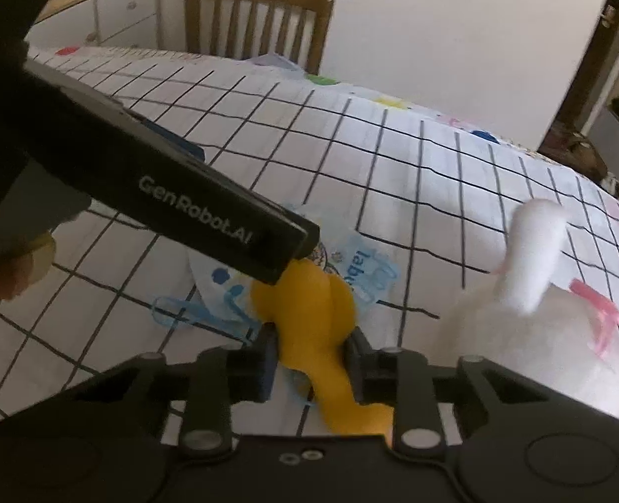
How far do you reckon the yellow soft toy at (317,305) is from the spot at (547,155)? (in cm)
Estimated: 241.6 cm.
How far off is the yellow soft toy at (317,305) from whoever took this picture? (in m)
I'd estimate 0.130 m.
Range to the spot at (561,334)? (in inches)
It's roughly 4.2 in from the lens.
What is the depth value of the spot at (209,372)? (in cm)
It's roughly 8.2 cm from the lens.
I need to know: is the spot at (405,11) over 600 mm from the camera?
Yes.
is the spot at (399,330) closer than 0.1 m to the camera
No.
